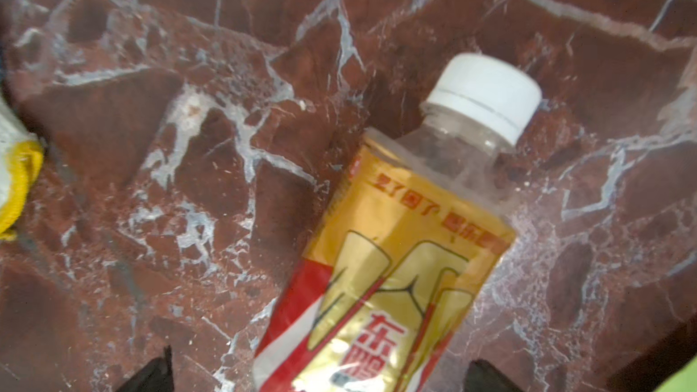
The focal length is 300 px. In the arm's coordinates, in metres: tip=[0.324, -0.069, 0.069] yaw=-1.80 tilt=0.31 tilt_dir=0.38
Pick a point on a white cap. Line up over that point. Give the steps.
White cap: at (482, 88)
Spot straight below the gripper: (312, 370)
Offset right in the image ≈ 0.049 m
Offset up in the image ≈ 0.081 m
Image right, in the arm's axes = (cos(yaw), sin(yaw)) = (cos(-1.80), sin(-1.80)) = (-0.227, -0.974)
Image up, in the arm's axes = (-sin(yaw), cos(yaw)) = (0.974, -0.227)
Move = offset right × image right + offset up × image up = 0.049 × (-0.227, -0.974) + 0.081 × (0.974, -0.227) = (0.068, -0.066) m
New position = tip + move = (0.324, -0.069) + (0.068, -0.066) = (0.392, -0.135) m
Distance to move = √(0.068² + (-0.066)²) = 0.095 m
Lined up to begin with (within 0.02 m)? 0.095 ≥ 0.02, so no
